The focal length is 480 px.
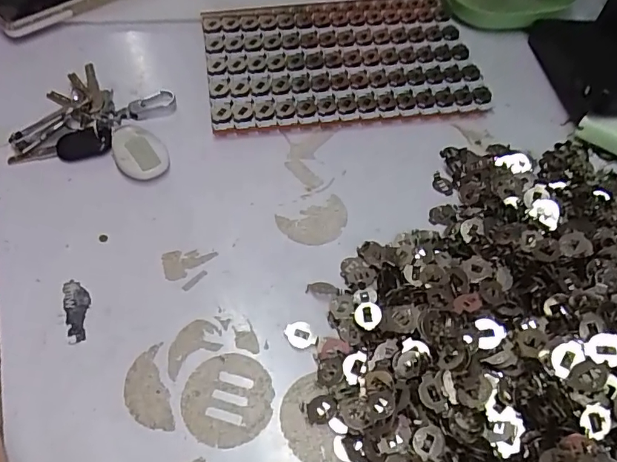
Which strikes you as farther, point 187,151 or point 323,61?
point 323,61

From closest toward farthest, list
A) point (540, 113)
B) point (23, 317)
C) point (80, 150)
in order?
point (23, 317) < point (80, 150) < point (540, 113)

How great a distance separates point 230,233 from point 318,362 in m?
0.11

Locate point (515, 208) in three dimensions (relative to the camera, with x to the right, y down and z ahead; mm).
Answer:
(149, -16, 348)

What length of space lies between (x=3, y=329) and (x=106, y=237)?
8.6 centimetres

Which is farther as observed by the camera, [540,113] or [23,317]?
[540,113]

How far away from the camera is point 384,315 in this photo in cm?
30.5

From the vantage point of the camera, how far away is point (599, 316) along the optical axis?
0.884 feet

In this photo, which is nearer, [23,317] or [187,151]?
[23,317]

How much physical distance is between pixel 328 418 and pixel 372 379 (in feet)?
0.11

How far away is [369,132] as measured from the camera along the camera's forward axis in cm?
41.2

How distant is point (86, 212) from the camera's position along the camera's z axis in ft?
1.18

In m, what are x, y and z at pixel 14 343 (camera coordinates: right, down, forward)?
(-0.183, 0.070, 0.299)

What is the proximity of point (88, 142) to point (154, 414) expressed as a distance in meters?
0.23

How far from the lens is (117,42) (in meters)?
0.50

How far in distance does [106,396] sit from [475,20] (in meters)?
0.47

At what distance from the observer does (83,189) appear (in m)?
0.37

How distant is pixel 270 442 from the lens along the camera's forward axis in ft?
0.90

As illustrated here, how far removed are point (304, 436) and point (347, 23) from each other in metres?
0.38

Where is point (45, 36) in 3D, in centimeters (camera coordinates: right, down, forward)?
(-26.9, -19.9, 49.6)

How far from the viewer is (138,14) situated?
0.49 meters

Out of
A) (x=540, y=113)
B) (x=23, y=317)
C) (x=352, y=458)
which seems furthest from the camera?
(x=540, y=113)

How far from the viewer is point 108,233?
34.8 centimetres
